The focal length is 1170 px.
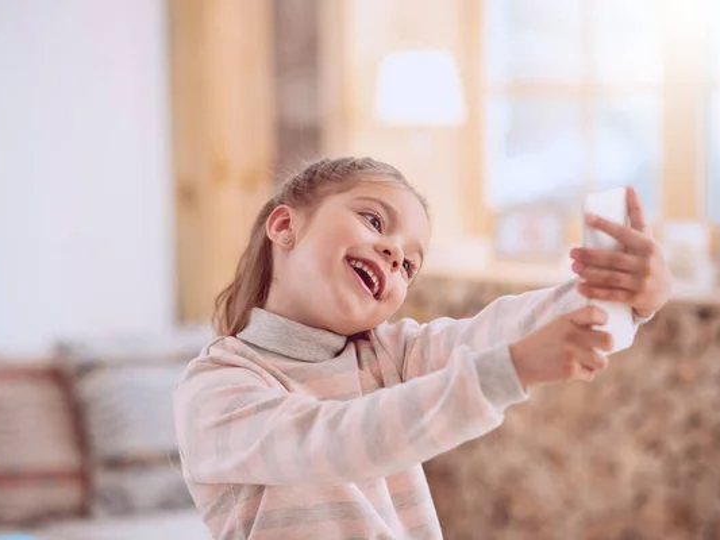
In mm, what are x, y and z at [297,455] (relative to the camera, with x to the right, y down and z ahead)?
(-41, 124, 779)

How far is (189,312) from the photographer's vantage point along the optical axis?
13.5ft

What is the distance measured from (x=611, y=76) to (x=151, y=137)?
1.56m

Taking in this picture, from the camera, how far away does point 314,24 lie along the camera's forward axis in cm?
375

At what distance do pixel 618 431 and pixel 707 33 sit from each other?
115cm

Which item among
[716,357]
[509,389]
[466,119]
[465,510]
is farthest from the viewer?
[466,119]

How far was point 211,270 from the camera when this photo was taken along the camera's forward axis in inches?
159

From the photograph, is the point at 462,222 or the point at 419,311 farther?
the point at 462,222

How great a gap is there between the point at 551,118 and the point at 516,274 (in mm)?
778

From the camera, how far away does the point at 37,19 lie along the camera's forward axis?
3.72m

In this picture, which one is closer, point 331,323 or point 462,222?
point 331,323

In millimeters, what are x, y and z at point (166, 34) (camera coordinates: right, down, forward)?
(-660, -806, 4009)

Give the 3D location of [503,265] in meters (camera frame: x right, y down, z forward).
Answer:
(0.38, -0.01, 3.14)

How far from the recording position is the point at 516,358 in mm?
727

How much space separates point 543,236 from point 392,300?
2.27 metres

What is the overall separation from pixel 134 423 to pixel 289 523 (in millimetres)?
2225

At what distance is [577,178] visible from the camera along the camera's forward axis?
3501mm

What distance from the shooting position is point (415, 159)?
367 centimetres

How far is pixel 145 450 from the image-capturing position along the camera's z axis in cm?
301

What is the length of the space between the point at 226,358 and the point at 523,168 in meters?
2.85

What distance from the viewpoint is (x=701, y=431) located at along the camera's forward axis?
247 cm

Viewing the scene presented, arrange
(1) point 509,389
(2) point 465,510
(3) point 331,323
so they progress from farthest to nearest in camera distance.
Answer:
1. (2) point 465,510
2. (3) point 331,323
3. (1) point 509,389
